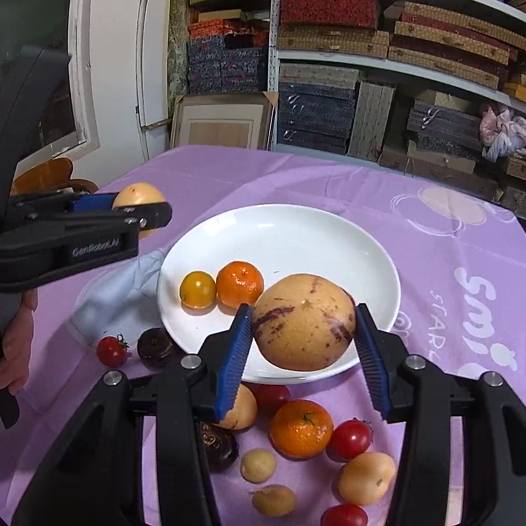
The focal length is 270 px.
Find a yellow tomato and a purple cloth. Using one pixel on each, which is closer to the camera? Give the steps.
Yellow tomato: at (197, 290), depth ~ 24.7 cm
Purple cloth: at (460, 306), depth ~ 29.2 cm
Depths: 24.7 < 29.2
Answer: yellow tomato
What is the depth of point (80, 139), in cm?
97.2
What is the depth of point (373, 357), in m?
0.08
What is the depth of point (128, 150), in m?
1.23
